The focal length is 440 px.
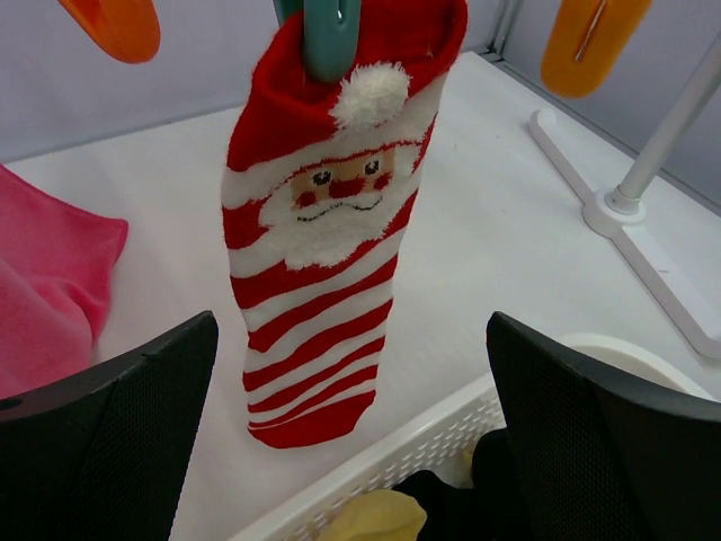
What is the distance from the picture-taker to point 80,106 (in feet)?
1.60

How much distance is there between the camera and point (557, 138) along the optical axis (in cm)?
56.1

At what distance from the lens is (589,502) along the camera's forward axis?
0.09 m

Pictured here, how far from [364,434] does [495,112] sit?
493 millimetres

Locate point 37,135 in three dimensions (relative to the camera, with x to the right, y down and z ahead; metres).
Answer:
(-0.357, -0.151, 0.481)

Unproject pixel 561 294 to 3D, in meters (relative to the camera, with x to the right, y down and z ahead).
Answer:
(0.192, 0.021, 0.424)

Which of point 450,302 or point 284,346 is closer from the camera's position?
point 284,346

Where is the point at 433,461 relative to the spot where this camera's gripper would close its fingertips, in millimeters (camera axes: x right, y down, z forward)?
(49, 102, 131)

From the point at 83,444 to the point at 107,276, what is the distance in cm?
34.1

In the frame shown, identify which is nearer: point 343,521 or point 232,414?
point 343,521

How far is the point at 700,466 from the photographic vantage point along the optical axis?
59 millimetres

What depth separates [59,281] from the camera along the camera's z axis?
1.110ft

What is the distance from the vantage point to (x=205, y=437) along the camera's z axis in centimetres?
30.6

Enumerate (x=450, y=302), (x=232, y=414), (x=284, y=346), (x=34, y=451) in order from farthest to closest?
(x=450, y=302), (x=232, y=414), (x=284, y=346), (x=34, y=451)

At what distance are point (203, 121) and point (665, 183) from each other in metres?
0.58

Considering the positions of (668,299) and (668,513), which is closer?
(668,513)

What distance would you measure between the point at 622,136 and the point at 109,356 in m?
0.74

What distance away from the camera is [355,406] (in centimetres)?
26.3

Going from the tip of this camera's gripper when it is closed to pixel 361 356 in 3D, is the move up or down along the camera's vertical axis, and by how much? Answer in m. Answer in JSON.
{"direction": "down", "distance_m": 0.023}

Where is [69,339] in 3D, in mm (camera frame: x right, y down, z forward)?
(-184, 42, 276)

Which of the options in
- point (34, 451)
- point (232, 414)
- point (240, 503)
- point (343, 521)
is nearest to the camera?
point (34, 451)

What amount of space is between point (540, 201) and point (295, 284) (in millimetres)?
432

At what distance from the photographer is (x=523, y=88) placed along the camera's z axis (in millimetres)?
675

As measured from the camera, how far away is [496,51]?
2.595 ft

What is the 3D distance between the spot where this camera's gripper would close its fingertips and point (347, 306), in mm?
31

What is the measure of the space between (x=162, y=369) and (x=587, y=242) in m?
0.47

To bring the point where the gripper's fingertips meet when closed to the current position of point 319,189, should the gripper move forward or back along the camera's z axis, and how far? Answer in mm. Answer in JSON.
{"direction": "back", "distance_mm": 25}
